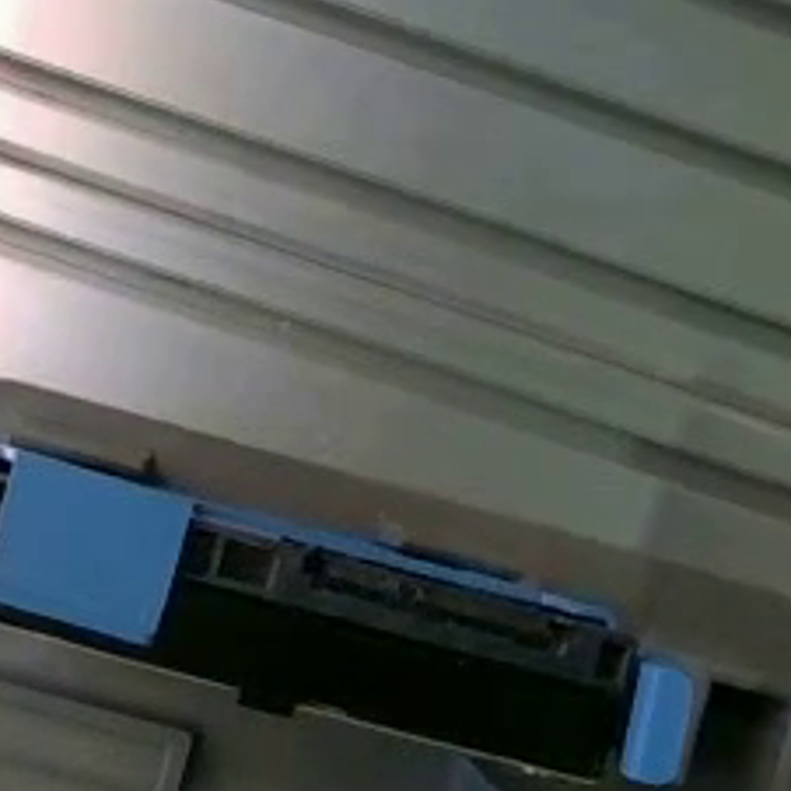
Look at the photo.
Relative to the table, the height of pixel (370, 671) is 0.158 m.
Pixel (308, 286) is 0.000 m above the table.
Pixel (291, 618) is 0.158 m above the table.
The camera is 0.353 m above the table.
